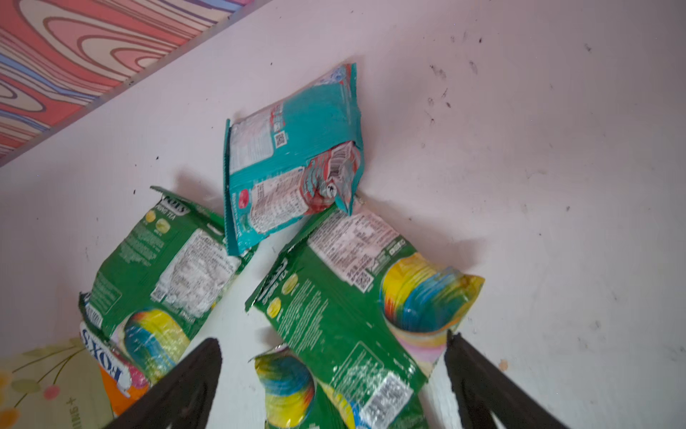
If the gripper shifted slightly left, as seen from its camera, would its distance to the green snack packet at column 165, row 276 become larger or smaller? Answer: smaller
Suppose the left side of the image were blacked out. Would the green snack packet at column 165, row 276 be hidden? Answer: yes
